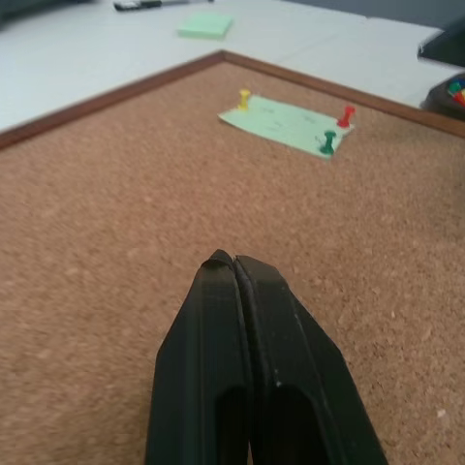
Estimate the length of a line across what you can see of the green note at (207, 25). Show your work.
True size ≈ 5.2 cm
Edge pixels: (183, 24), (229, 27)
Size in the image = √((229 - 183)² + (27 - 24)²) = 46 px
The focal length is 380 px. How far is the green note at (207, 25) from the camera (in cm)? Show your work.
Depth = focal length × true size / size in the image = 380 × 5.2 / 46 = 43.0 cm
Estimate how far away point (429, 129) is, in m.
0.245
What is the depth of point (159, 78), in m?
0.295
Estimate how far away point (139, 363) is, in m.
0.123
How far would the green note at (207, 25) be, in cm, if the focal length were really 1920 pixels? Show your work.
Depth = focal length × true size / size in the image = 1920 × 5.2 / 46 = 217.0 cm
